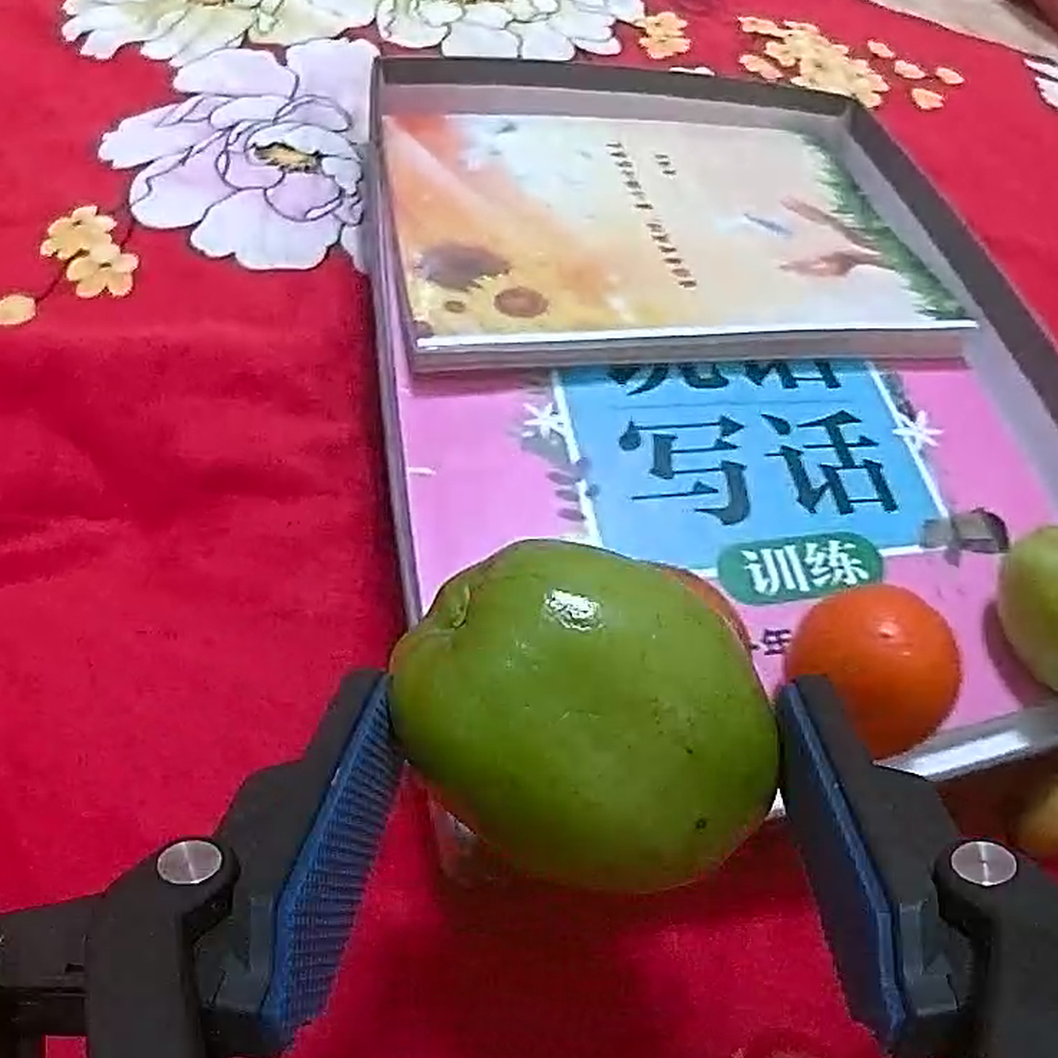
What gripper opening do I need for the large green fruit near (579, 707), in centimetres? Answer: 4.8
please estimate depth for the large green fruit near (579, 707)
[centimetres] Answer: 9.2
Looking at this photo, what's the depth of the tray, in centimetres? Answer: 28.5
